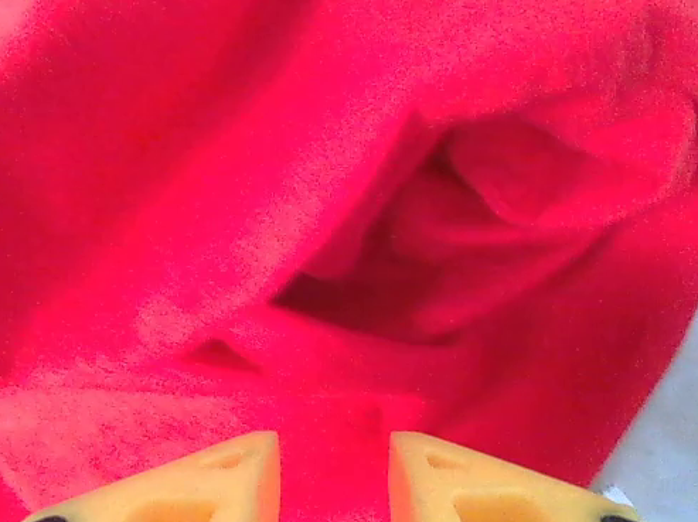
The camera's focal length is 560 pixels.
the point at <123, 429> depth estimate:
0.147 metres.
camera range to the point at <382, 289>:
0.144 metres.
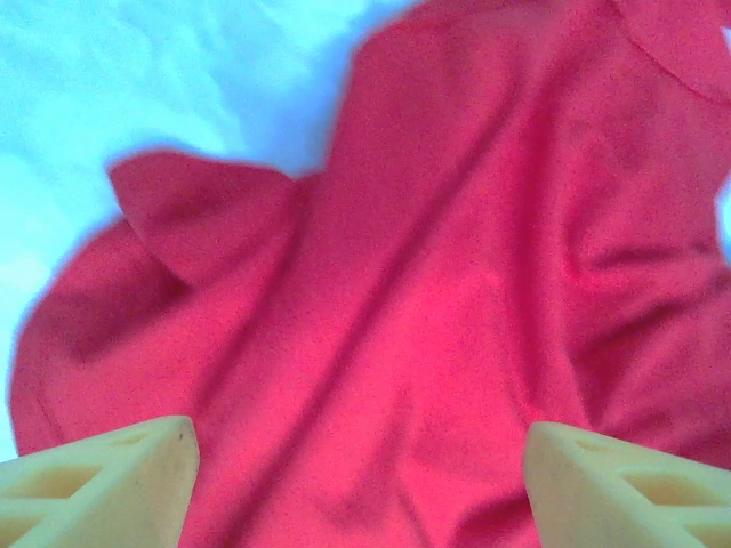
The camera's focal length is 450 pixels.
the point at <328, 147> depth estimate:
0.204 metres.
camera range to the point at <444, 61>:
0.222 metres.
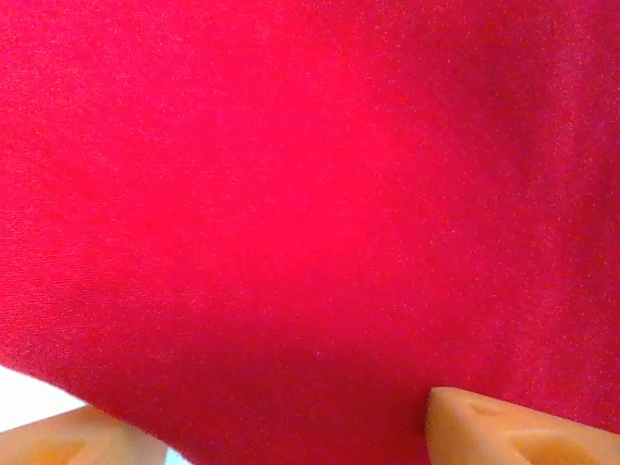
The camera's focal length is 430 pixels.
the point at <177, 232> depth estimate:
0.084 metres.
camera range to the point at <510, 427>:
0.071 metres.
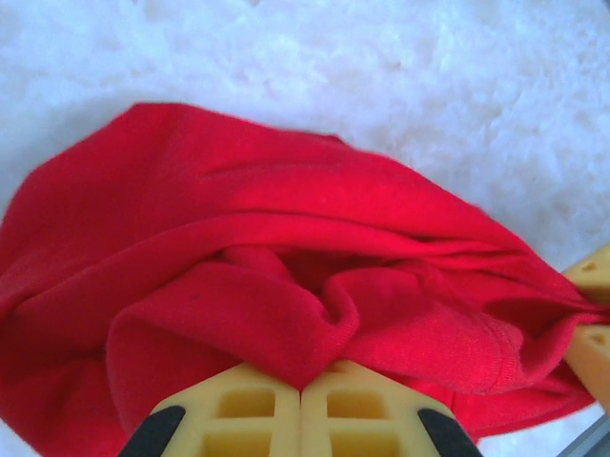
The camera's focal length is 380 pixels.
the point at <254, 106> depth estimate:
0.296 metres.
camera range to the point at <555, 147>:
0.392 metres.
